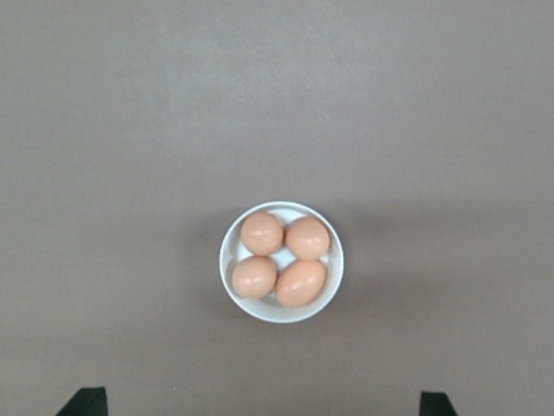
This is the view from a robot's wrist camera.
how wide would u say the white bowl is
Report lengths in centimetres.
12.0 centimeters

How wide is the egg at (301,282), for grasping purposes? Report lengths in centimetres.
4.5 centimeters

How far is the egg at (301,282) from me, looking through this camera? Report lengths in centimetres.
50.6 centimeters

